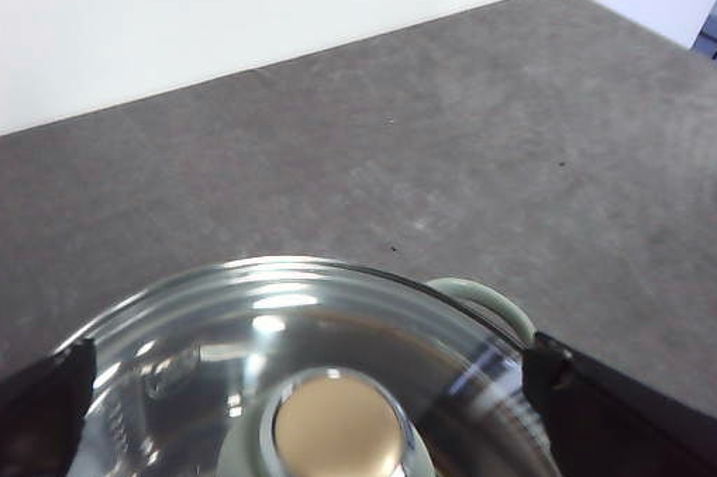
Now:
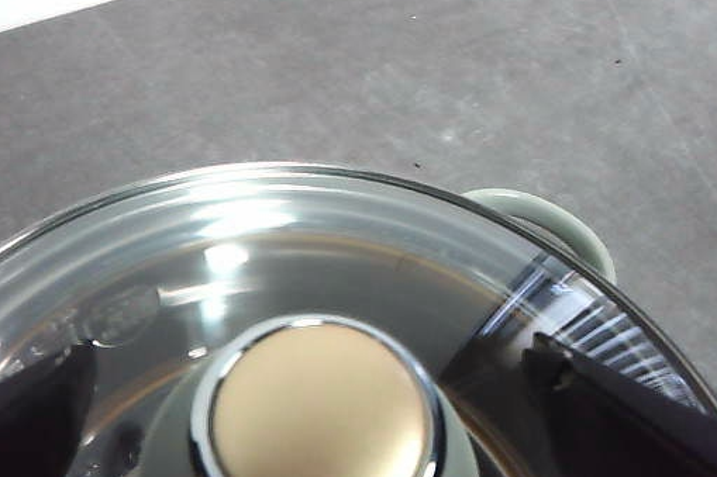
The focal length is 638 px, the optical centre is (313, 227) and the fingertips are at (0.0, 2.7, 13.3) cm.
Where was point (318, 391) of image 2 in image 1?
[337, 415]
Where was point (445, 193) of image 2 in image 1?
[415, 283]
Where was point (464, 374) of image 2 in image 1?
[435, 427]
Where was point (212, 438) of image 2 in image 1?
[274, 443]
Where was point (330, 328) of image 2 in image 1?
[343, 377]
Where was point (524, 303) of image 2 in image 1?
[480, 372]
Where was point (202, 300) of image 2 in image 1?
[234, 359]
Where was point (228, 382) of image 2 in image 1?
[283, 409]
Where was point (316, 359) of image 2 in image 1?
[336, 395]
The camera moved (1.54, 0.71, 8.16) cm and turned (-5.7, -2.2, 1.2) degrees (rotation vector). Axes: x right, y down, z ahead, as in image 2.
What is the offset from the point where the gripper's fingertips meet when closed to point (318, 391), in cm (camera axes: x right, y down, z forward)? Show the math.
In image 1: (337, 415)
Lens distortion: small
With the camera's turn undone = (337, 415) rotated by (5.7, 2.2, -1.2) degrees = (364, 347)
Parallax in x = 364 − 318 = 46 px
Pixels from centre = 364 − 313 = 51 px
Depth = (focal length × move right − pixels from centre × move ahead) / parallax = (638 × 1.54 − 51 × 8.16) / 46 = (982.52 − 416.16) / 46 = 566.36 / 46 = 12.3 cm
Right of the camera = (x − centre x) × depth / focal length = (318 − 313) × 12.3 / 638 = 0.1 cm
Down from the camera = (y − centre y) × depth / focal length = (391 − 227) × 12.3 / 638 = 3.2 cm
From the fingertips = (right, down, depth) − fingertips = (0.1, 3.2, 12.3) − (0.0, 2.7, 13.3) = (0.1, 0.5, -1.0) cm
Is that point where the fingertips would close? yes
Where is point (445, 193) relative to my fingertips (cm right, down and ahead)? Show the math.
In image 1: (415, 283)
Lens distortion: small
With the camera's turn undone = (415, 283) rotated by (5.7, 2.2, -1.2) degrees = (440, 217)
Parallax in y = 217 − 193 = 24 px
Pixels from centre = 217 − 227 = -10 px
Depth = (focal length × move down − pixels from centre × move ahead) / parallax = (638 × 0.71 − (-10) × 8.16) / 24 = (452.98 − (-81.6)) / 24 = 534.58 / 24 = 22.3 cm
Right of the camera = (x − centre x) × depth / focal length = (445 − 313) × 22.3 / 638 = 4.6 cm
Down from the camera = (y − centre y) × depth / focal length = (193 − 227) × 22.3 / 638 = -1.2 cm
From the fingertips = (right, down, depth) − fingertips = (4.6, -1.2, 22.3) − (0.0, 2.7, 13.3) = (4.6, -3.9, 9.0) cm
Is that point where the fingertips would close? no
